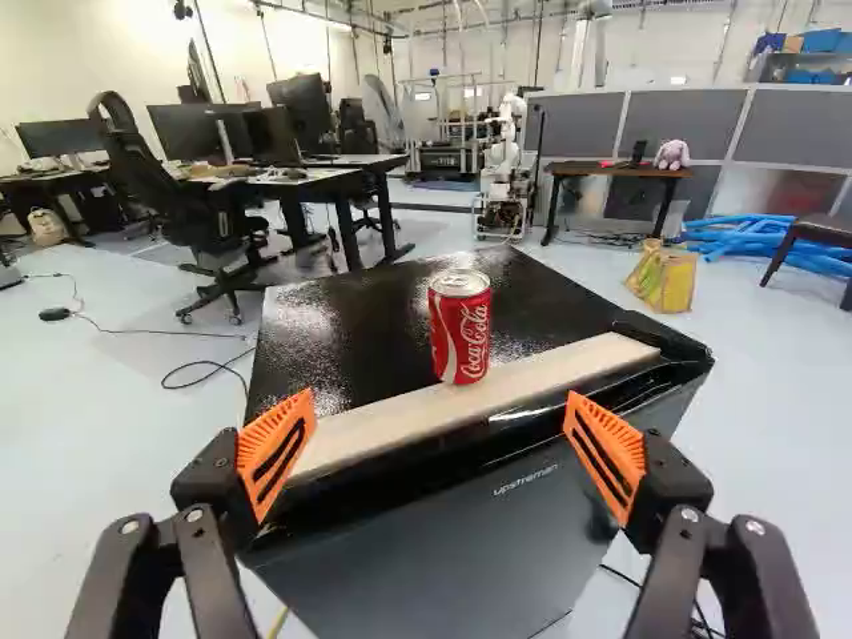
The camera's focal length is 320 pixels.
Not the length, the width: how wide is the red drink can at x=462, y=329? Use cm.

~5.4 centimeters

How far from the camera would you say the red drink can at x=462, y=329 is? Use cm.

~27.7 centimeters

